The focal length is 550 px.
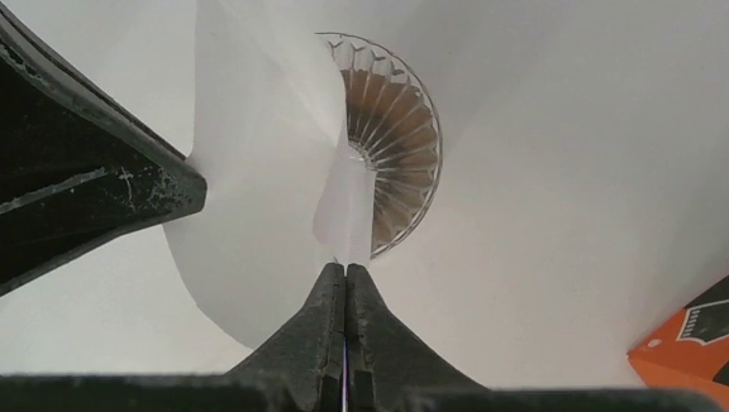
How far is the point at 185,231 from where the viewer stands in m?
0.178

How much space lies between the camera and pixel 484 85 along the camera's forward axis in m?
0.439

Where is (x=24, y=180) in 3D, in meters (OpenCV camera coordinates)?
(-0.077, -0.006, 0.121)

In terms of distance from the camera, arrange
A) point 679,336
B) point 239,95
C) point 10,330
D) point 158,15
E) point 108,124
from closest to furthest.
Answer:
1. point 108,124
2. point 239,95
3. point 679,336
4. point 10,330
5. point 158,15

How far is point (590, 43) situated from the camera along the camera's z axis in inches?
17.47

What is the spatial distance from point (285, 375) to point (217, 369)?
0.355 meters

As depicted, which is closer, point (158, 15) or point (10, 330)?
point (10, 330)

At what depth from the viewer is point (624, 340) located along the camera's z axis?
40.4 centimetres

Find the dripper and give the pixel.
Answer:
(394,152)

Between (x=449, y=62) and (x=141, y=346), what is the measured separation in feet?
1.073

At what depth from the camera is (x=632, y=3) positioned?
44.9 cm

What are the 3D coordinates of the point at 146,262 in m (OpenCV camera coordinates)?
(-0.169, 0.044, 0.417)

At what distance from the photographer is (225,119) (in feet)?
0.529

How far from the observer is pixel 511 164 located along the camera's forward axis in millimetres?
428

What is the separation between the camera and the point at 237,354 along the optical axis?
0.404 m

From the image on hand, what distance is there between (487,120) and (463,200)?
0.220 feet

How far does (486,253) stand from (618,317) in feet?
0.352

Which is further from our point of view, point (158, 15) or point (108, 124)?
point (158, 15)

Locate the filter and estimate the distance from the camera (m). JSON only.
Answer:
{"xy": [255, 164], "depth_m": 0.167}
